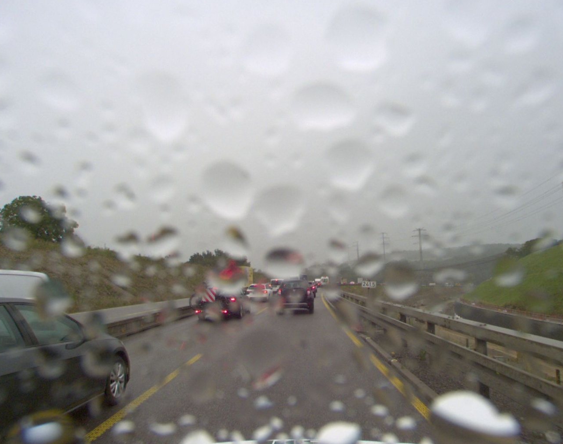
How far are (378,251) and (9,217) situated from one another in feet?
279

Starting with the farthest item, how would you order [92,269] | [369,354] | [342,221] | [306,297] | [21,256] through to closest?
1. [92,269]
2. [21,256]
3. [306,297]
4. [342,221]
5. [369,354]

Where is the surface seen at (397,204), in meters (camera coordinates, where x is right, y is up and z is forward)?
(4.30, 0.59, 15.79)

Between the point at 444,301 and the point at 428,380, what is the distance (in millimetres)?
9997

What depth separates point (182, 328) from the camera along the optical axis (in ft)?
50.6

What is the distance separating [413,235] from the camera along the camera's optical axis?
51.4 ft

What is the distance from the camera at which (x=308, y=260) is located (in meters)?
19.1

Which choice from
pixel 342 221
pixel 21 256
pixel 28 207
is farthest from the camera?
pixel 28 207

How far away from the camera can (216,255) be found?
16.2 meters

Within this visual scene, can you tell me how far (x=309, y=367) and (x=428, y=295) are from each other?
9.36m

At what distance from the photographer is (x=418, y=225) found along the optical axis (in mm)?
15513

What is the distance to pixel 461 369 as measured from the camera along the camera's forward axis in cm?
475

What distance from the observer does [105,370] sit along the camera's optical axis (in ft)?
16.2

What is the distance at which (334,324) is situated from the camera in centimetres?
1565

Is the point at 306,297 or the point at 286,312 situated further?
the point at 286,312

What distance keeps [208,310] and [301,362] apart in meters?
8.93

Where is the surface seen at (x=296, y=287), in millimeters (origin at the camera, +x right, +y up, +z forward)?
(696, -2948, 18914)

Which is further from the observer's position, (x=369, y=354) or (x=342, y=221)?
(x=342, y=221)

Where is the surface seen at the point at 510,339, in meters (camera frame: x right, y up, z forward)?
(2.31, -1.17, 4.11)

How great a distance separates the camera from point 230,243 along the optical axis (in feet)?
53.5

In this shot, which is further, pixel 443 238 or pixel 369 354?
pixel 443 238

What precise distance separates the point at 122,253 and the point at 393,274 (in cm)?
5462

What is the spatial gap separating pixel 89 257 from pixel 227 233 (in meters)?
40.3
